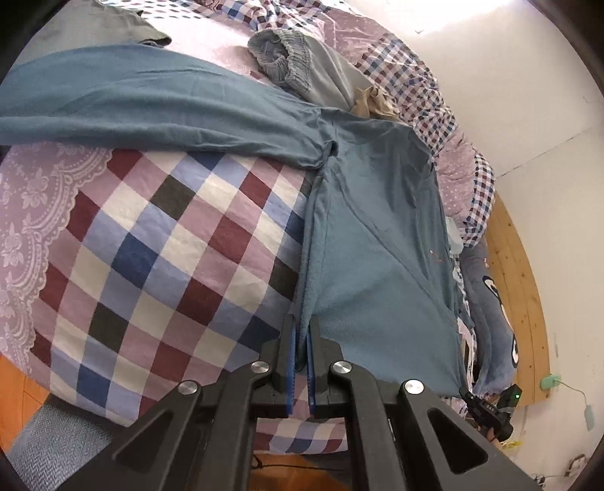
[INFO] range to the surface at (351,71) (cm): 40.0
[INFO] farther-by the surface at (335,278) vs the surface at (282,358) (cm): 11.9
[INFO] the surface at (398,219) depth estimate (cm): 41.2
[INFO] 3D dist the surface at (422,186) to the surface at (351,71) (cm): 32.6
